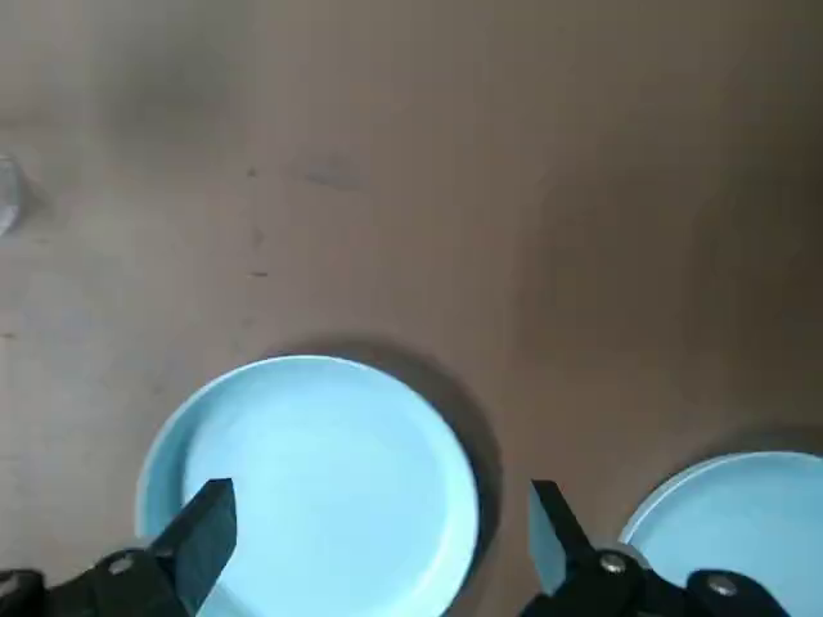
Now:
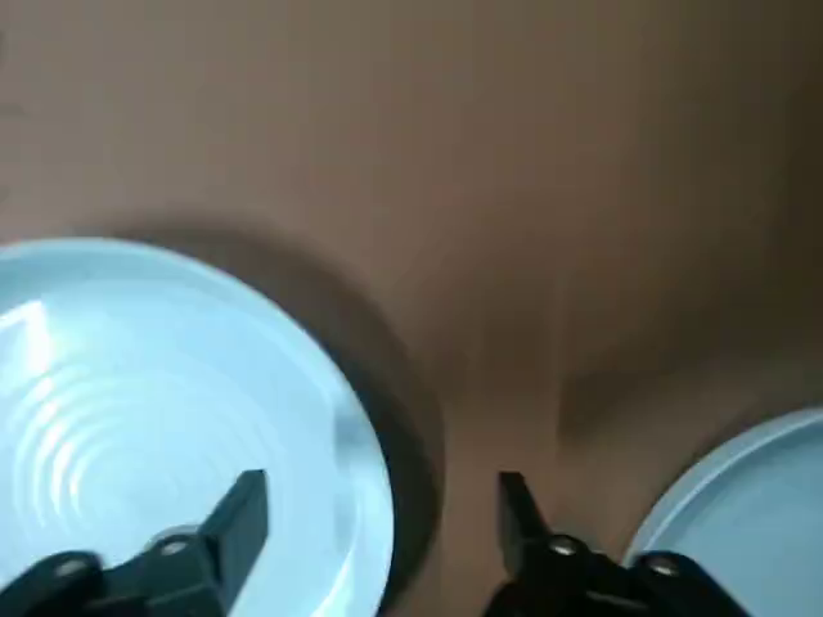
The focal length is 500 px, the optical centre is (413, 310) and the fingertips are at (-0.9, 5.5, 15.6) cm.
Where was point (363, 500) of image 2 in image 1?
[453, 504]
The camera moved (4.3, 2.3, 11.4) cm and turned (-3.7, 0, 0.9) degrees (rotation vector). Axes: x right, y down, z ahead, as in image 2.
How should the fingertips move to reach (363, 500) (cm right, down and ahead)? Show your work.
Same point in image 1: (453, 504)
Lens distortion: small
Corrected for the turn = (453, 504) rotated by (3.7, 0, -0.9) degrees = (455, 467)
Disparity in x = 455 - 363 = 92 px
Pixels from centre = 455 - 413 = 42 px
Depth = (focal length * move right - pixels from centre * move ahead) / disparity = (500 * 4.3 - 42 * 11.4) / 92 = (2150 - 478.8) / 92 = 1671.2 / 92 = 18.2 cm
Right of the camera = (x - centre x) * depth / focal length = (363 - 413) * 18.2 / 500 = -1.8 cm
Down from the camera = (y - centre y) * depth / focal length = (500 - 310) * 18.2 / 500 = 6.9 cm
Offset = (right, down, depth) - fingertips = (-1.8, 6.9, 18.2) - (-0.9, 5.5, 15.6) = (-0.9, 1.4, 2.6) cm
Would the fingertips close on that exact spot? no
